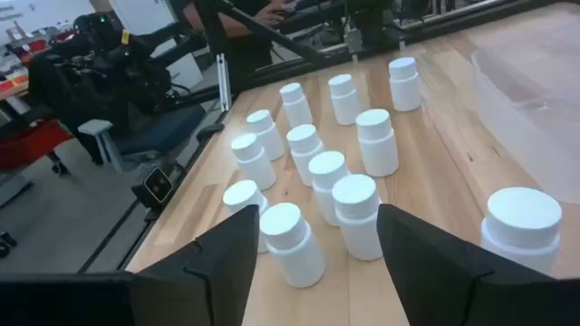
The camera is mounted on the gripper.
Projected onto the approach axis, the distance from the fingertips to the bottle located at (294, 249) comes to 99 millimeters.
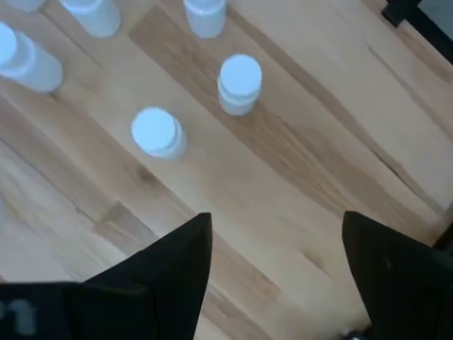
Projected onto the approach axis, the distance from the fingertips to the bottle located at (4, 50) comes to 164 millimeters.
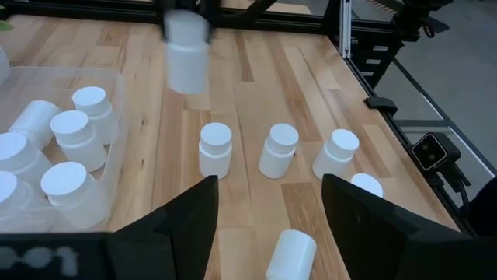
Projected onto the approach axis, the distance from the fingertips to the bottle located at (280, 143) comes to 181 millimeters.
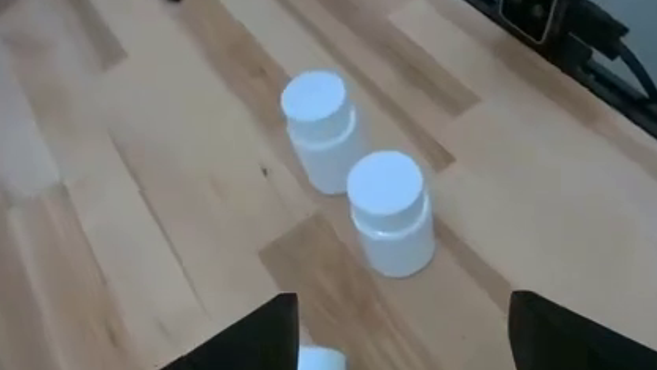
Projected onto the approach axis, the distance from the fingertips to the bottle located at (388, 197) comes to 127 millimeters.
